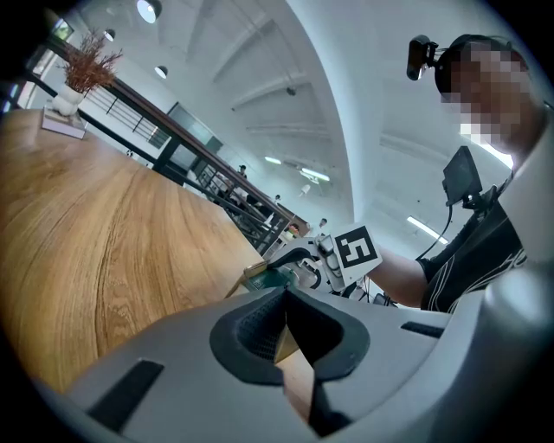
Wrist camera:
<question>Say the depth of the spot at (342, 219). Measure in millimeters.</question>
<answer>5224 millimeters</answer>
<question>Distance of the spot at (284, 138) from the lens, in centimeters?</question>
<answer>499.9 centimeters</answer>
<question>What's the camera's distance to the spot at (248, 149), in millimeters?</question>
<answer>6723 millimeters</answer>
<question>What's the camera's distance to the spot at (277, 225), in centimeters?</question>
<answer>179.6 centimeters</answer>
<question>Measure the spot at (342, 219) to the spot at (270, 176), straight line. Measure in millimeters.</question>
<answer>4345 millimeters</answer>
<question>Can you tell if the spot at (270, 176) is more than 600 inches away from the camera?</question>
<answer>No</answer>
